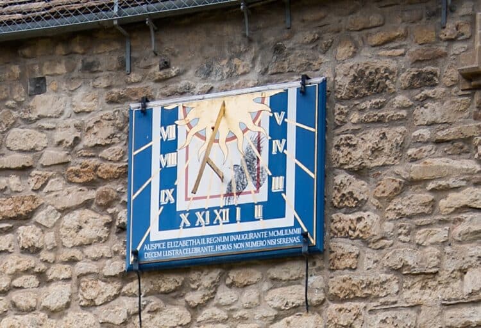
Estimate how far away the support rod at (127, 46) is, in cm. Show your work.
Endpoints: (116, 19), (130, 73)
Actual span ≈ 32.8 cm
Span in pixels = √((130 - 116)² + (73 - 19)²) = 56 px
Focal length ≈ 2370 px
Distance from the camera = focal length · actual span / span in pixels = 2370 · 32.8 / 56 = 1388.1 cm
